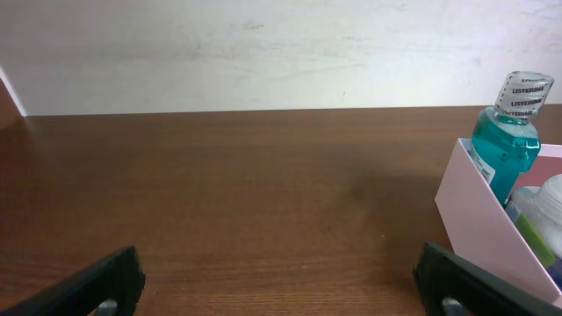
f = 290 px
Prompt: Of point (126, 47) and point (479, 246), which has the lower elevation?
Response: It's point (479, 246).

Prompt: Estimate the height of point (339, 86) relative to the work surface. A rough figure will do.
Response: Its height is 5 cm.

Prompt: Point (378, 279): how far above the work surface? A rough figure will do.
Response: It's 0 cm up.

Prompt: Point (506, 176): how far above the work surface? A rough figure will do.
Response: It's 9 cm up.

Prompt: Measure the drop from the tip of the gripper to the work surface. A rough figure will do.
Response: I'd estimate 17 cm.

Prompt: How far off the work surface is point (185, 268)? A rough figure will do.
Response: Its height is 0 cm.

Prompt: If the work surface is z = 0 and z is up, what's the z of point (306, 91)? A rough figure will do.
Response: It's 4 cm up.

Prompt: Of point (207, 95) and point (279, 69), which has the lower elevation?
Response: Point (207, 95) is lower.

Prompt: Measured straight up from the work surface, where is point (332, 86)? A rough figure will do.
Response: It's 5 cm up.

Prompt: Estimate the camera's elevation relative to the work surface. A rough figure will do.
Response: It's 25 cm up.

